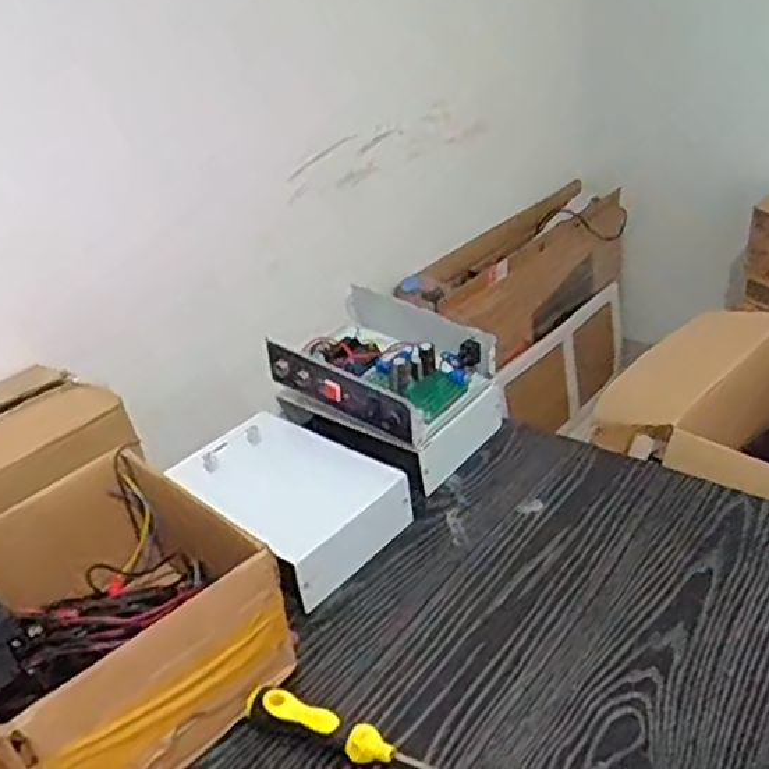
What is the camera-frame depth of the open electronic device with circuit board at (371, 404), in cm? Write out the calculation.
Opposite edges: (268, 337), (466, 461)
Real size parallel to the image plane ~ 25.6 cm
Apparent size = sqrt((466 - 268)**2 + (461 - 337)**2) = 234 px
Focal length ~ 830 px
Depth = focal length * real size / apparent size = 830 * 25.6 / 234 = 90.8 cm
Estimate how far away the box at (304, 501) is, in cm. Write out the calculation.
Opposite edges: (231, 428), (366, 563)
Real size parallel to the image plane ~ 18.3 cm
Apparent size = sqrt((366 - 231)**2 + (563 - 428)**2) = 191 px
Depth = focal length * real size / apparent size = 830 * 18.3 / 191 = 79.5 cm
